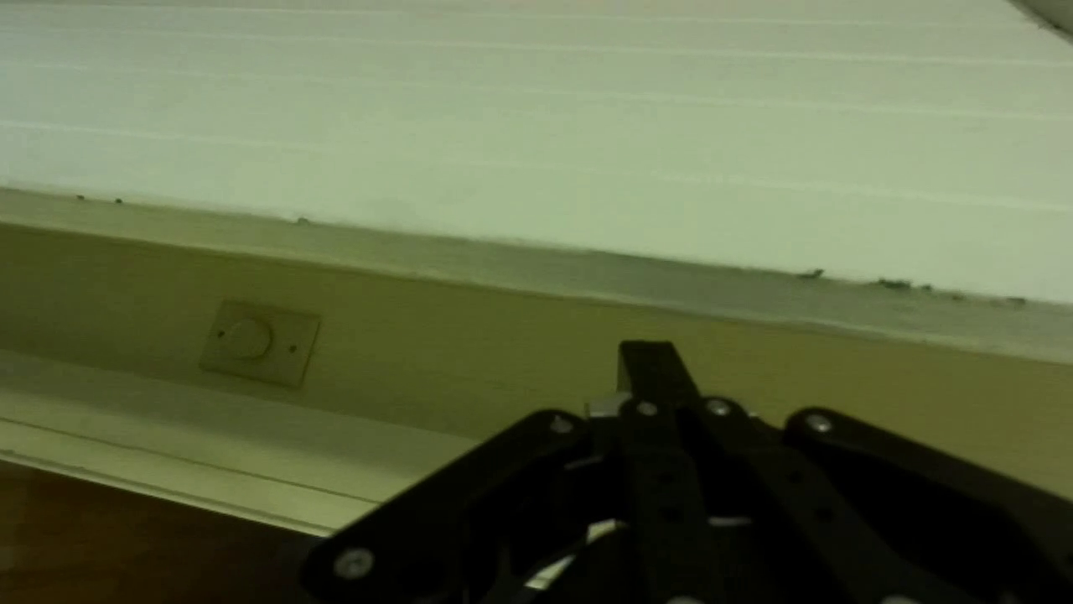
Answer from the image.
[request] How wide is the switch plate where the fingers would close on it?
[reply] 2.7 inches
